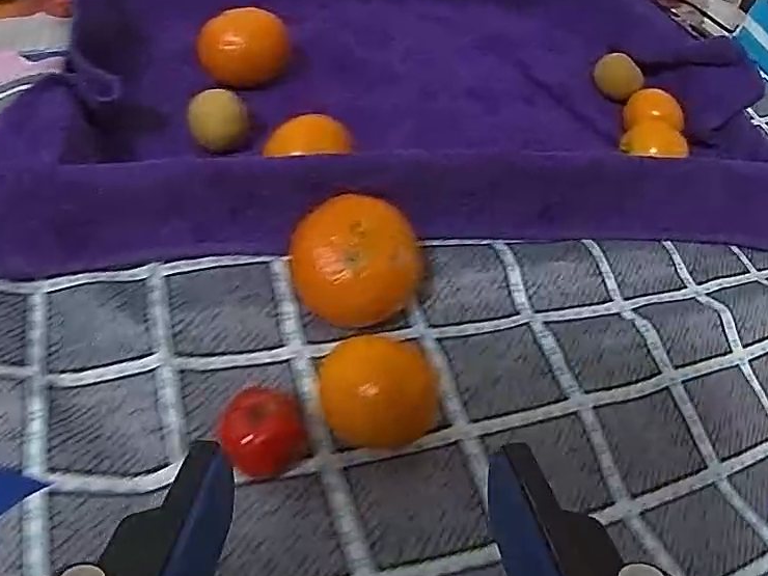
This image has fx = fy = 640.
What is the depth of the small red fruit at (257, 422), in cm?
17.1
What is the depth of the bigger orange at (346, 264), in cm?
20.0
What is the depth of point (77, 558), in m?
0.139
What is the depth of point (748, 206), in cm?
25.8
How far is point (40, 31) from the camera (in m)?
0.302
